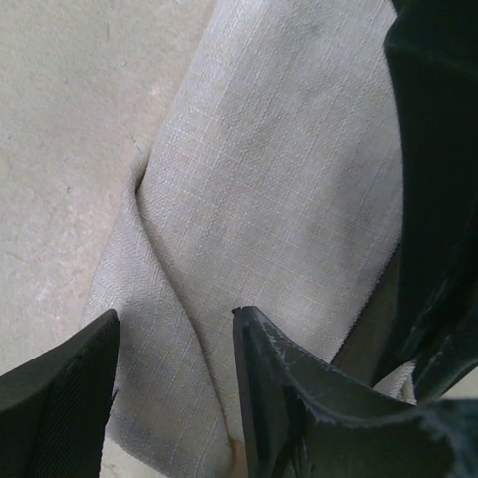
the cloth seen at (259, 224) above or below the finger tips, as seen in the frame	above
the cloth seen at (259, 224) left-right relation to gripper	right
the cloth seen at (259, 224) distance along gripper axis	26 mm
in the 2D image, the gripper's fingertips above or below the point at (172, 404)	above
